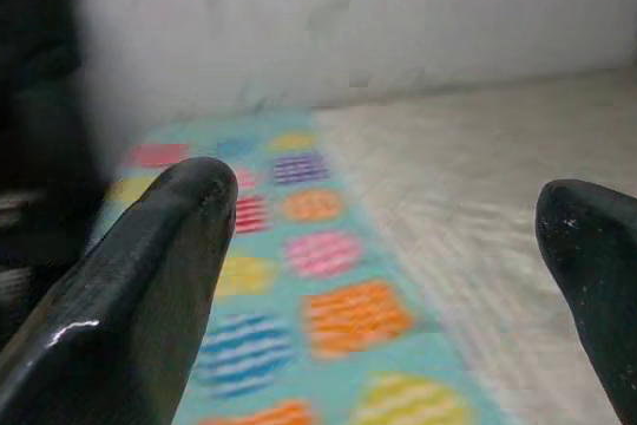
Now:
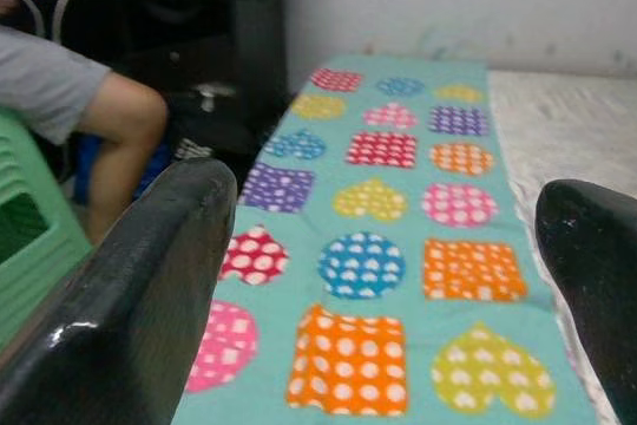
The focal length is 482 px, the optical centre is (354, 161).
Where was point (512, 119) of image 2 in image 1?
[347, 155]
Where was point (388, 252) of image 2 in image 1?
[262, 327]
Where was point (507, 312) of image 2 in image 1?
[400, 348]
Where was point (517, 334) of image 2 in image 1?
[414, 367]
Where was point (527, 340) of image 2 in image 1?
[426, 369]
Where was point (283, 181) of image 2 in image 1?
hidden
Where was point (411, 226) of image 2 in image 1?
[280, 290]
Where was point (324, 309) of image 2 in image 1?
[211, 420]
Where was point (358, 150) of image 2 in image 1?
hidden
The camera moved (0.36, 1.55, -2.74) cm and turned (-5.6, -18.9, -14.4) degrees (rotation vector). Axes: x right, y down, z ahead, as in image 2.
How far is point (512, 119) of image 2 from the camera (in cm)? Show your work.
Same point in image 1: (347, 155)
Lens distortion: small
Without the rotation = (347, 155) rotated by (5.6, 18.9, 14.4) degrees = (518, 125)
Disparity in x = 518 - 512 = 6 px, too small to triangulate
Estimated depth ≈ 107.4 cm
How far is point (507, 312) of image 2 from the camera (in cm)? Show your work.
Same point in image 1: (400, 348)
Lens distortion: small
Without the rotation = (400, 348) rotated by (5.6, 18.9, 14.4) degrees = (519, 333)
Disparity in y = 333 - 312 = 21 px
Pixels from centre = 333 - 161 = 172 px
Depth = (focal length · move down - pixels from centre · move ahead) / disparity = (482 · 1.55 - 172 · (-2.74)) / 21 = (747.1 - (-471.28)) / 21 = 1218.38 / 21 = 58.0 cm
